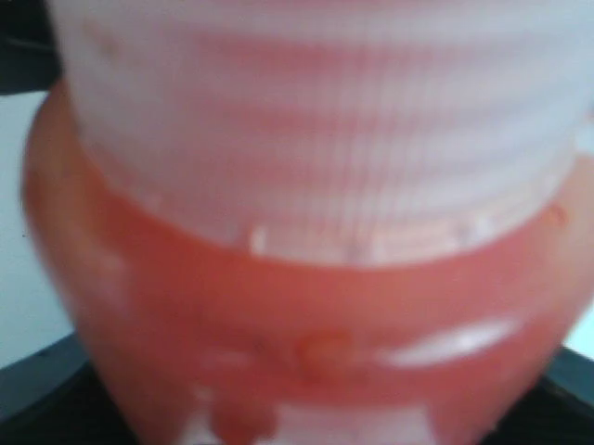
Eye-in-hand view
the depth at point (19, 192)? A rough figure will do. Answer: 23 cm
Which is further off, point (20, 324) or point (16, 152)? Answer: point (16, 152)
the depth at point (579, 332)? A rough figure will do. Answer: 25 cm
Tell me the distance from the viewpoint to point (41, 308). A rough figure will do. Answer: 21 cm
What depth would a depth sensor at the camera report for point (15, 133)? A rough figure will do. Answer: 25 cm
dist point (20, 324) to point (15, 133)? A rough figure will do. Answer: 11 cm
